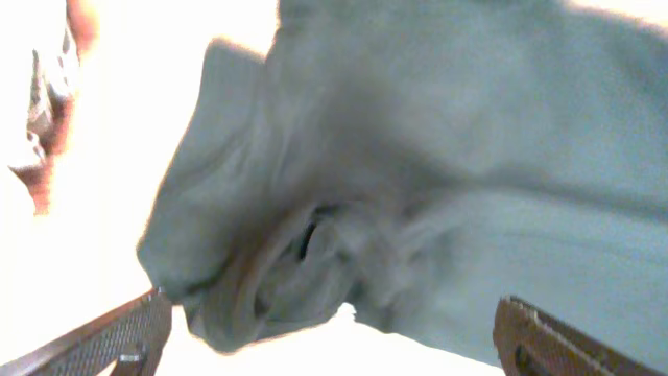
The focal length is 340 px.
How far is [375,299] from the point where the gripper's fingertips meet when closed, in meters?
0.170

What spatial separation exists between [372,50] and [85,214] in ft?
0.837

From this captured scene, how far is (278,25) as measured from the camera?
254 millimetres

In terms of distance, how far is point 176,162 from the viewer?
0.851ft

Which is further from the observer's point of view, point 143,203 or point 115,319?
point 143,203

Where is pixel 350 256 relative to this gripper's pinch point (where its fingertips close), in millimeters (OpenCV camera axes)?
(12, 17, 160)

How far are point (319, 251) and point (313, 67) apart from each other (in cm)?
13.8

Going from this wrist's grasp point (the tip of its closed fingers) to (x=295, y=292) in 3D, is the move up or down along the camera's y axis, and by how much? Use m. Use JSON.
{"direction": "down", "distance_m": 0.044}

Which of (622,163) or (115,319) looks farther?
(622,163)

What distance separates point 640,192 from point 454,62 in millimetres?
166

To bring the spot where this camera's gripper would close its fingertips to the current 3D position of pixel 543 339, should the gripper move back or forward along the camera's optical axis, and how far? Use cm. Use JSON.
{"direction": "back", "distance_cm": 2.1}

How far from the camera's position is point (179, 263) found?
0.855 feet

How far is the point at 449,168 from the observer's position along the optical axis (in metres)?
0.250

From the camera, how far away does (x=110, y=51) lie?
260 millimetres

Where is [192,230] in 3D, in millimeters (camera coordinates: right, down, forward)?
(-110, 32, 260)

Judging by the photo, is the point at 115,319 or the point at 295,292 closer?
the point at 115,319

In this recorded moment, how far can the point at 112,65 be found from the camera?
0.260 m

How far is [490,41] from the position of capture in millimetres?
247

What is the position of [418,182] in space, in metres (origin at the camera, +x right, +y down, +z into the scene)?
(0.061, -0.005, 0.252)

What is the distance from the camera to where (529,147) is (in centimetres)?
24.8

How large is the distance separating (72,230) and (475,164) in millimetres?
315

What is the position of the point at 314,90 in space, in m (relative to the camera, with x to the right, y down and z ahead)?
(-0.015, -0.074, 0.253)

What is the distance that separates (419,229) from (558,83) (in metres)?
0.148

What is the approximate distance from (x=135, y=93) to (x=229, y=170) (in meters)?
0.095

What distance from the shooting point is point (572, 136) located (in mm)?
246
